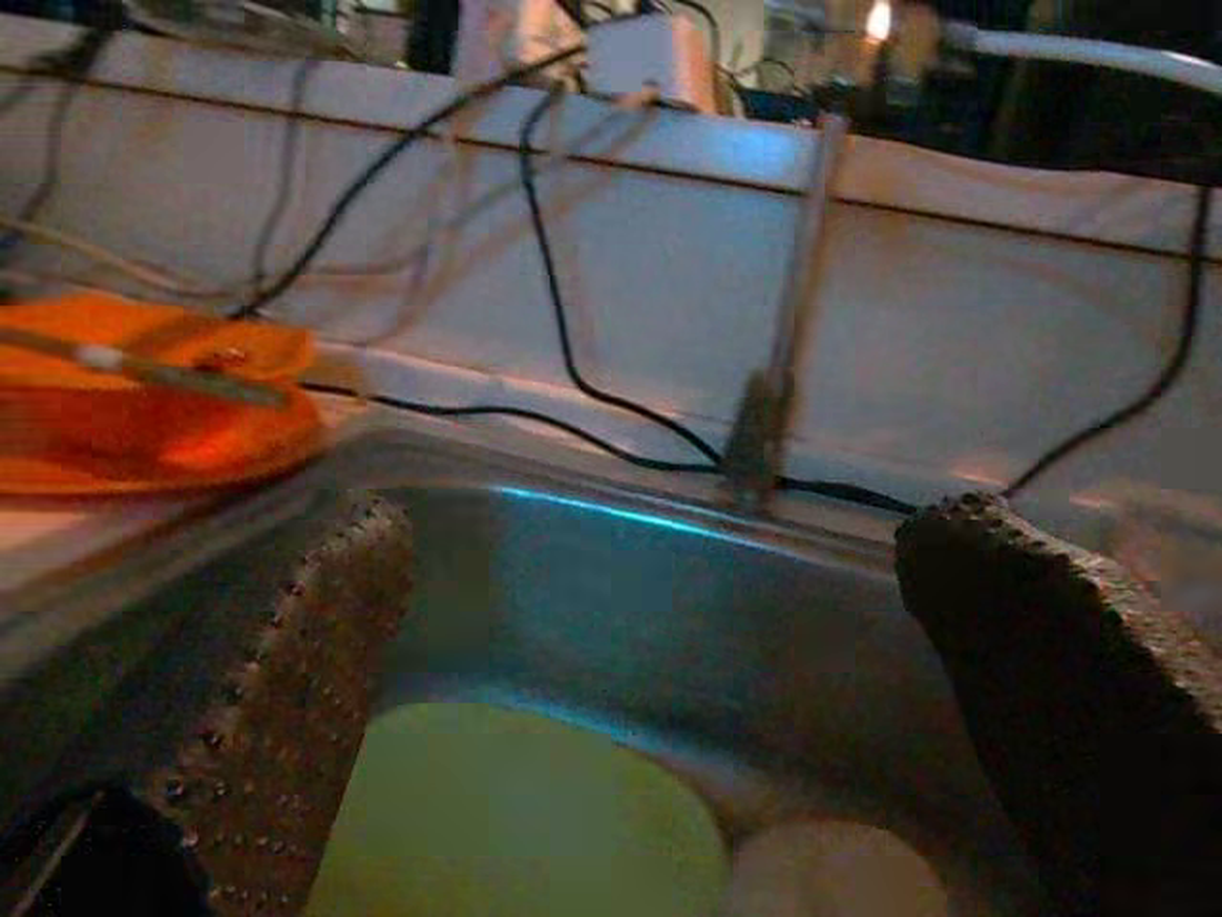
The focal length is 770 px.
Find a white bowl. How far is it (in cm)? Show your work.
Pixel: (841, 877)
Edge pixels: (734, 867), (932, 867)
Size in the image = 932 - 734 = 198 px
Real size ≈ 10.2 cm
Depth = focal length * real size / size in the image = 770 * 10.2 / 198 = 39.7 cm
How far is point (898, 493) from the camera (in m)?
0.51
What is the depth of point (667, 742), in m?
0.48
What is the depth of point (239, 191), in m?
0.56
